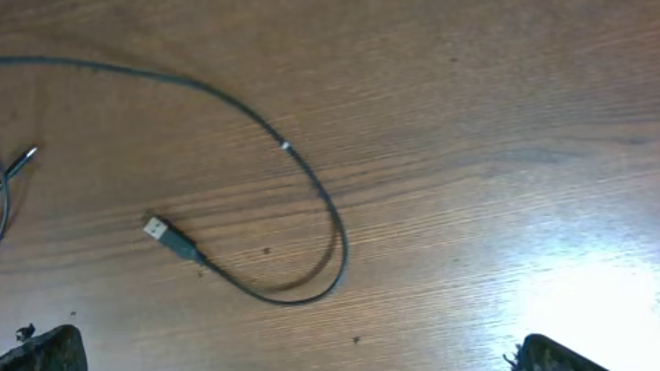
Please tell me the depth of the spot at x=259, y=157 as seen from the camera. Measure in cm.
30.8 cm
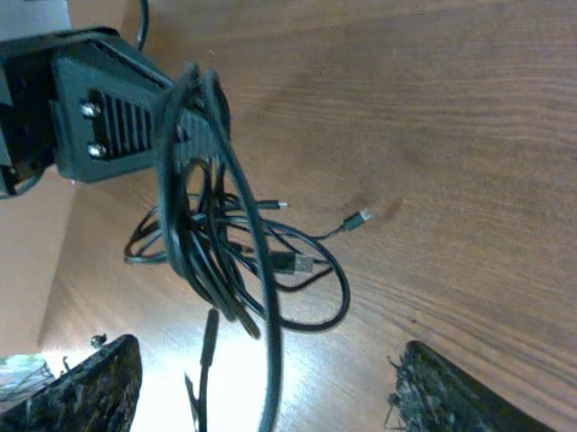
Please tell me the depth of the spot at x=39, y=277 as seen from the camera. Measure in cm.
81.3 cm
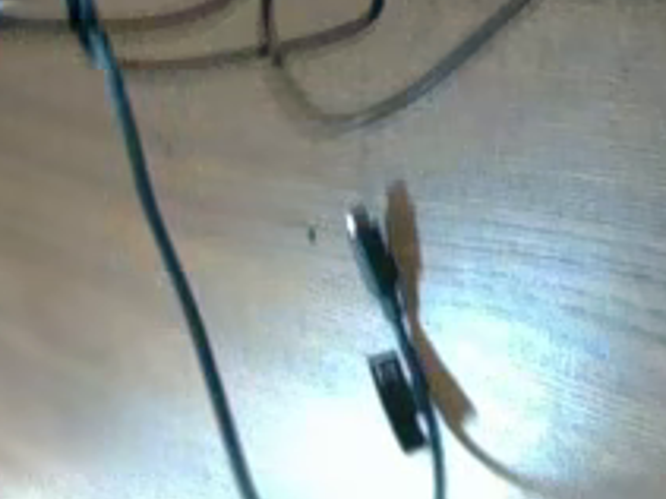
Please tell me the depth of the spot at x=408, y=352 as seen from the camera. Measure in cm.
35.4 cm
